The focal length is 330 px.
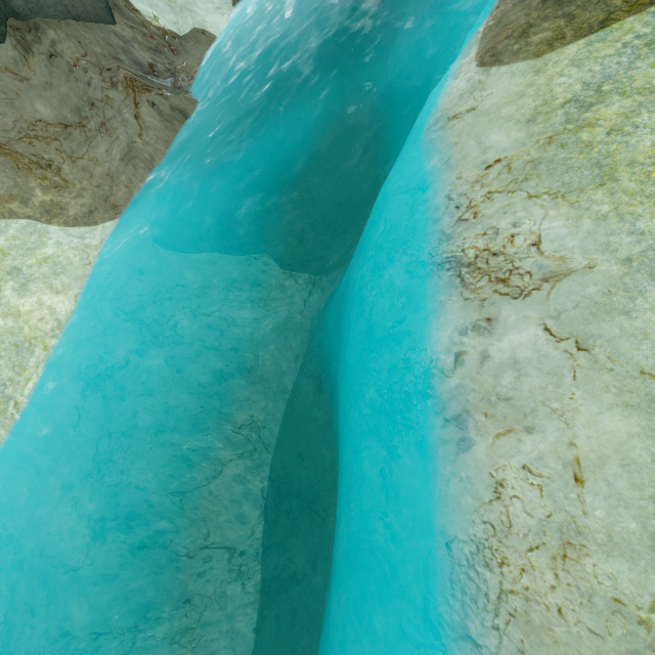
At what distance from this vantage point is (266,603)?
10.4 m

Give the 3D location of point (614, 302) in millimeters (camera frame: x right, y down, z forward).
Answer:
(3251, -284, 3709)

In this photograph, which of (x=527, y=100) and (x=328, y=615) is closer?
(x=527, y=100)

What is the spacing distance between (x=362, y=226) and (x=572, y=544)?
39.6ft

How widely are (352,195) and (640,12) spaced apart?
10461 mm

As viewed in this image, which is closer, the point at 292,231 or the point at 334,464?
the point at 334,464

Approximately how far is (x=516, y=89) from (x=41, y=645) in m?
17.5

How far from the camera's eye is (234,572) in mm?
10945

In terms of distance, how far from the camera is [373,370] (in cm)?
586

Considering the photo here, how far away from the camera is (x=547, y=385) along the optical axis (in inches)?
148

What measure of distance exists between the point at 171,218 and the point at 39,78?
763 cm

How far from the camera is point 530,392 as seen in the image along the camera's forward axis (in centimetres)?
385

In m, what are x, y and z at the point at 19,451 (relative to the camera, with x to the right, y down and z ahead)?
(-9.85, 3.98, 10.49)

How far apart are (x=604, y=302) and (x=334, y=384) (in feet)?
22.4

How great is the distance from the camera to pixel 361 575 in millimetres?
5051

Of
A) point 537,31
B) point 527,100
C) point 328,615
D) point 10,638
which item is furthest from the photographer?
point 10,638

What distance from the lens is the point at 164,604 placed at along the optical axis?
9.98 metres

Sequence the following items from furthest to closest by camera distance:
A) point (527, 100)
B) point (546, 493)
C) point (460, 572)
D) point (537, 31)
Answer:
point (537, 31) → point (527, 100) → point (460, 572) → point (546, 493)

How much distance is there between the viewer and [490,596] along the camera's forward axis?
3.49 meters

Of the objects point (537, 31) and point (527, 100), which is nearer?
point (527, 100)

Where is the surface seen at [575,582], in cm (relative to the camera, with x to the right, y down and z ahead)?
(233, 240, 307)

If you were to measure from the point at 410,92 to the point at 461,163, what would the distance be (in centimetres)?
874

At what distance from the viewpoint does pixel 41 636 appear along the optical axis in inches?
364
